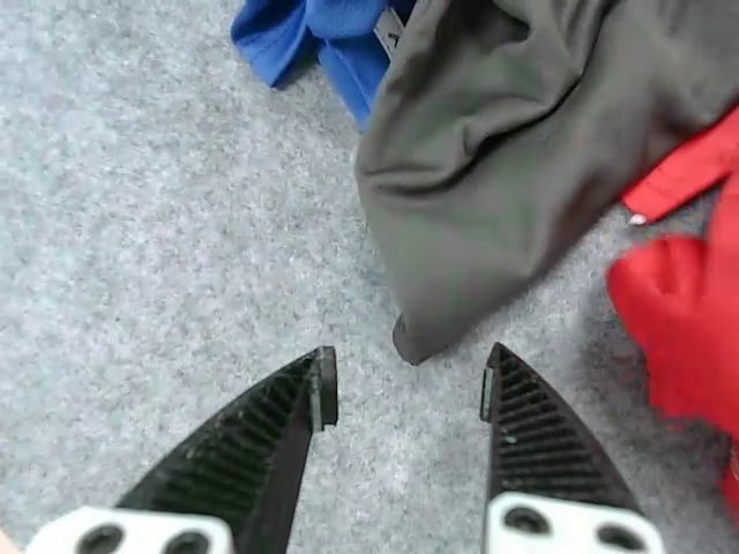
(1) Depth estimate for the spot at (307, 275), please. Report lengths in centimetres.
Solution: about 19.0 centimetres
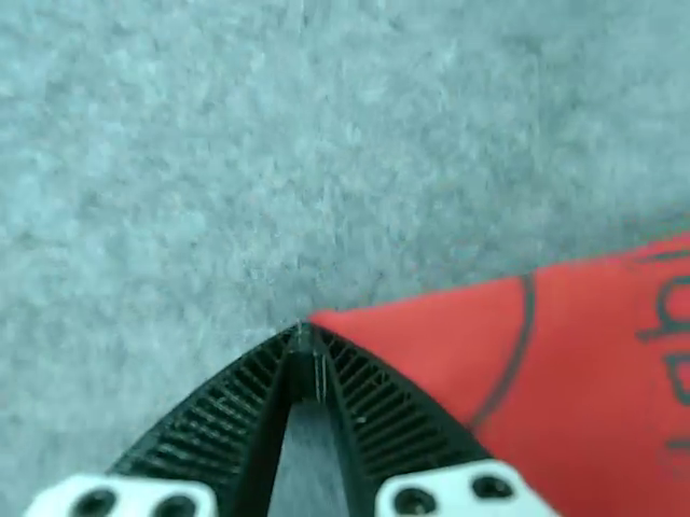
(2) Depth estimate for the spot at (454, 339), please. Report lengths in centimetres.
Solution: about 12.0 centimetres
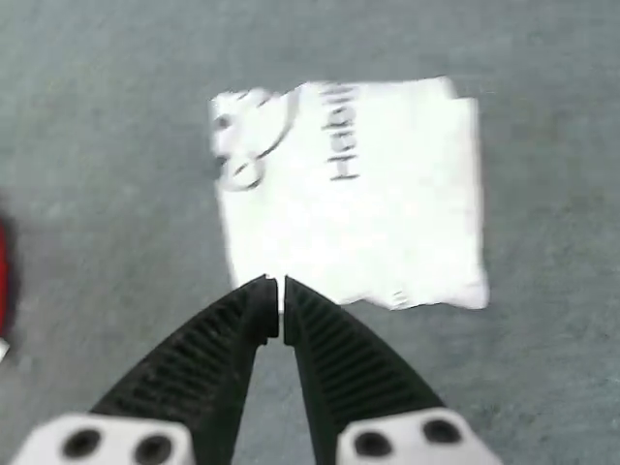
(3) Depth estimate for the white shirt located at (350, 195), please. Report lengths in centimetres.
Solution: about 27.9 centimetres
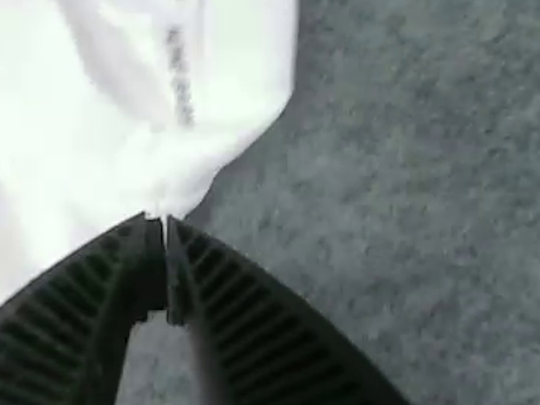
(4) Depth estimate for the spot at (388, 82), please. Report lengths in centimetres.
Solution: about 17.2 centimetres
